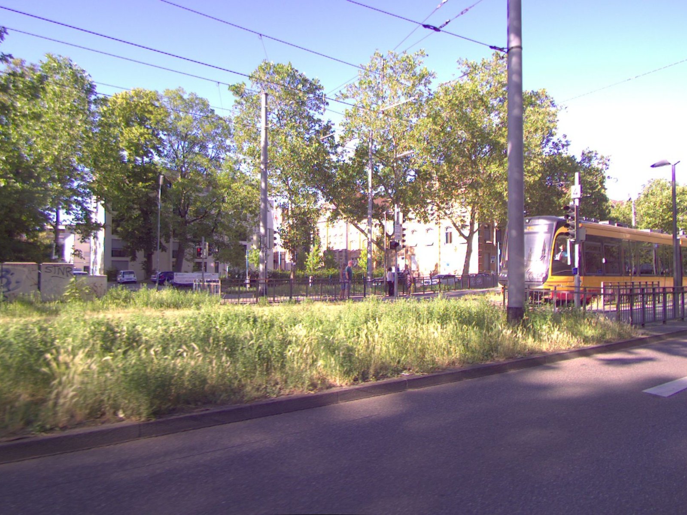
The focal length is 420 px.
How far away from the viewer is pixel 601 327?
8579 millimetres

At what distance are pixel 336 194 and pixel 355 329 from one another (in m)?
30.4

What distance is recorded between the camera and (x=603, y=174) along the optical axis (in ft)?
151

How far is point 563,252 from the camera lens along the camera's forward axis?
16.5 metres

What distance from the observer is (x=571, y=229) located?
45.2 ft

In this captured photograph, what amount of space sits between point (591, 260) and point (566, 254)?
185 cm

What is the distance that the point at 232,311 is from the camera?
6607mm

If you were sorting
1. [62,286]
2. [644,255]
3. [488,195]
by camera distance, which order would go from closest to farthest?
1. [62,286]
2. [644,255]
3. [488,195]

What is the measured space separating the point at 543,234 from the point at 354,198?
64.4 ft

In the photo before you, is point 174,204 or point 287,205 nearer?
point 287,205

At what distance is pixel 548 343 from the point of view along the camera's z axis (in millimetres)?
7375

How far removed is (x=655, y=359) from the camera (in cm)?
704

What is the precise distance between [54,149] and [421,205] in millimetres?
27032

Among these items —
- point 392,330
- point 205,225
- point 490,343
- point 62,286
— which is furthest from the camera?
point 205,225

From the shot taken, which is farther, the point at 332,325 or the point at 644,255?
the point at 644,255

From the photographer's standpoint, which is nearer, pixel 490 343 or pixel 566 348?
pixel 490 343

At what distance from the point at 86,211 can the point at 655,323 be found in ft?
86.1

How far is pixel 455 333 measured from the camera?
21.6 feet

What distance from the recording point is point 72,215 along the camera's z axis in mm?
24492

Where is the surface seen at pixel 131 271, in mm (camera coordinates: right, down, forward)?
(-23694, 1511, 46126)

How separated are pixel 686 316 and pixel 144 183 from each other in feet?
171

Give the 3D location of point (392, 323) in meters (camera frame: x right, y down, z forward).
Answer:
(0.70, 0.93, 6.20)

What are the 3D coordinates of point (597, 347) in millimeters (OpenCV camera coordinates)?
(4600, 1579, 7919)
